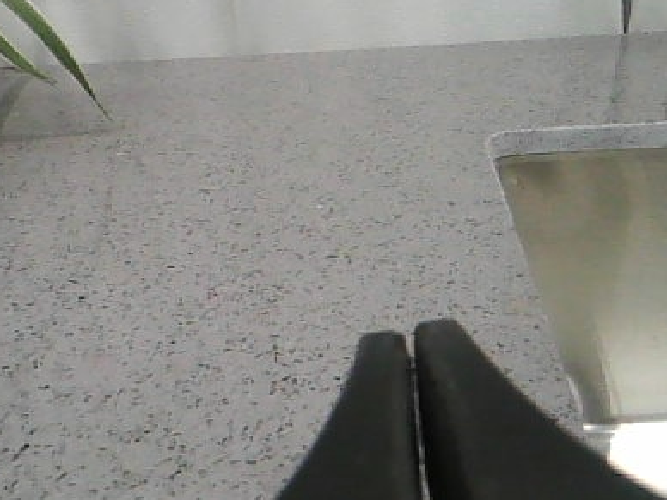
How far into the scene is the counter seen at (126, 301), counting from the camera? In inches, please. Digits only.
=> 12.9
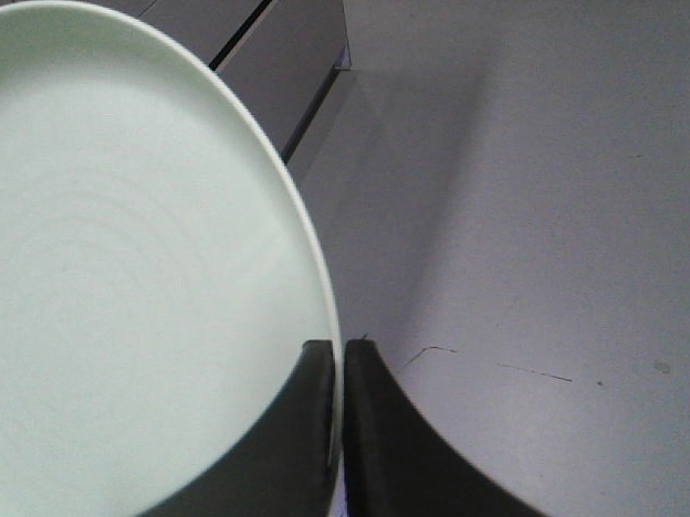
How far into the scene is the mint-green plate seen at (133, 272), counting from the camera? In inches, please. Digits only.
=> 6.8
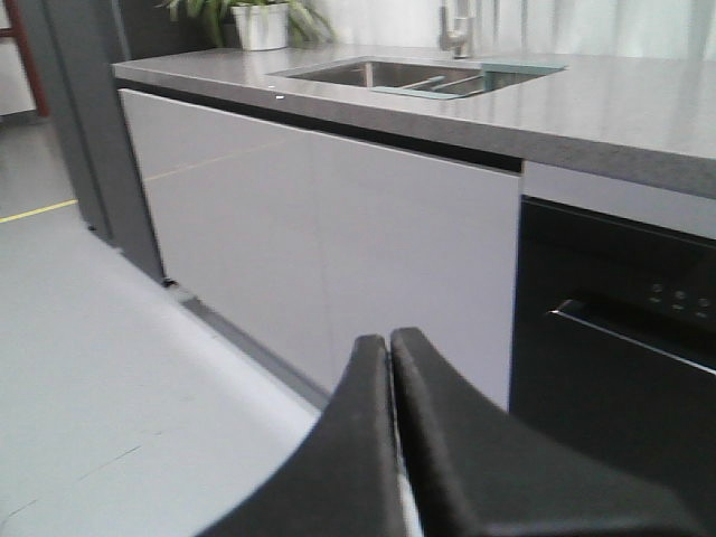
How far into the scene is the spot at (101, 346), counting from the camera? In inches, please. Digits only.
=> 66.4
